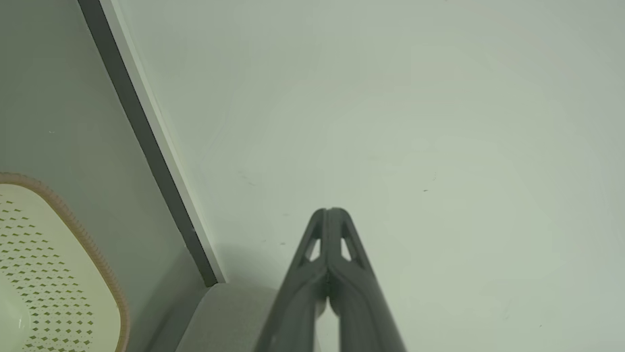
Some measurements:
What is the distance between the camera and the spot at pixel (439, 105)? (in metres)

0.599

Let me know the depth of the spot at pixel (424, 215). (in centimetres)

71.0

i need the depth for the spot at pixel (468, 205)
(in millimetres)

683

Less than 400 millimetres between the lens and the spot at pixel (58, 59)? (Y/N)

N.

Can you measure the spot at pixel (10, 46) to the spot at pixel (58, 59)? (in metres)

0.077

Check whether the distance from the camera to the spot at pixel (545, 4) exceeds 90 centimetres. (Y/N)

N.

